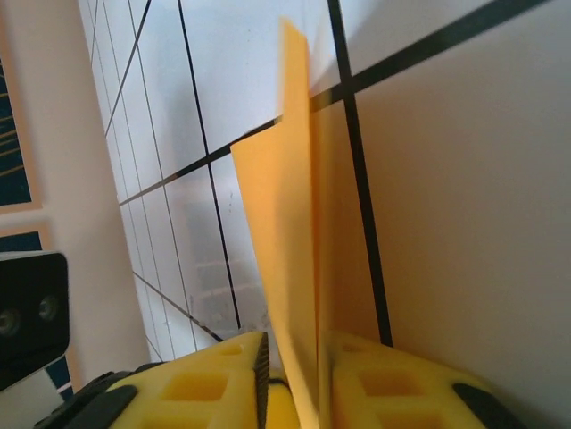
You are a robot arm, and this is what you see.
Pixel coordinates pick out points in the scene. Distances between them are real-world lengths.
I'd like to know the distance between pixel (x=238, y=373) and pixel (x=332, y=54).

roughly 7.4 centimetres

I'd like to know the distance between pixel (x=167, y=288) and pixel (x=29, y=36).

roughly 45.8 centimetres

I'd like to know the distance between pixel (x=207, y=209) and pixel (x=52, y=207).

roughly 44.7 centimetres

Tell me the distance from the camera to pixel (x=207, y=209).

roughly 18.2 centimetres

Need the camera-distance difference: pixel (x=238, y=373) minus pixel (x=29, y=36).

roughly -43.5 centimetres

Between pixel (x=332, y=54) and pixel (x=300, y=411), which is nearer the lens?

pixel (x=332, y=54)

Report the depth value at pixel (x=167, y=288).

roughly 31.4 centimetres

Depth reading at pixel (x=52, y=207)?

roughly 51.2 centimetres

